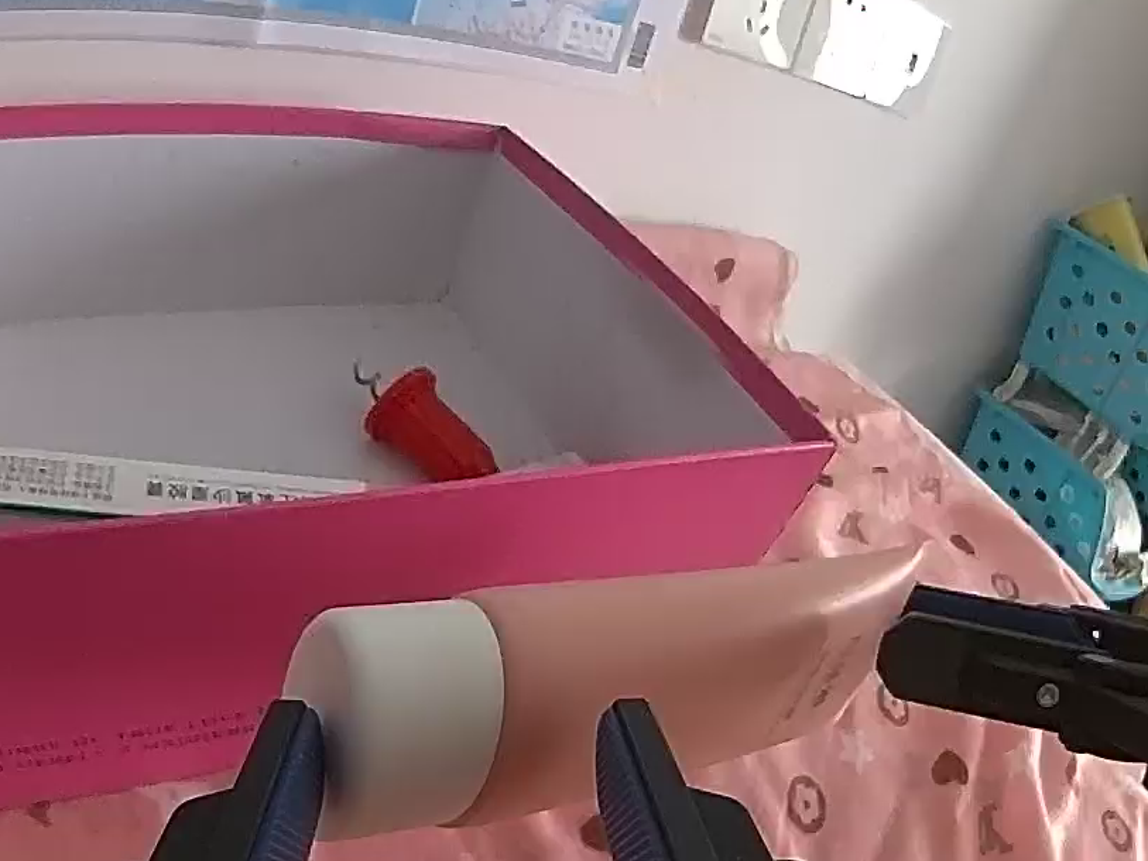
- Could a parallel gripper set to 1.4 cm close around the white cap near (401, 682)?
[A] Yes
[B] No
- B
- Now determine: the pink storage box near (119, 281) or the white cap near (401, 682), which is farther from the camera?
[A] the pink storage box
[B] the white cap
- A
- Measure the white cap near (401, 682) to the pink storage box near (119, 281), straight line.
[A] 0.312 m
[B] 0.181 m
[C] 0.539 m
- A
